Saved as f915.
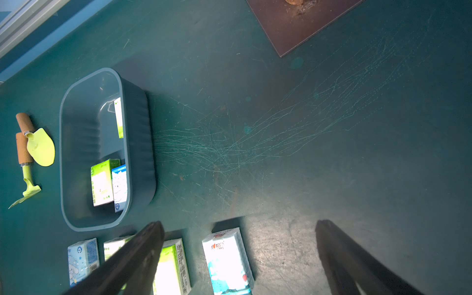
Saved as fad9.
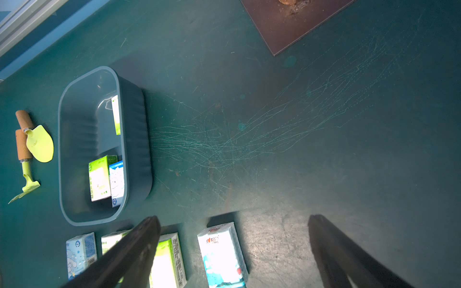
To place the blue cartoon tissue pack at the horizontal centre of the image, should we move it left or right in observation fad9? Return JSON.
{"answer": "right"}
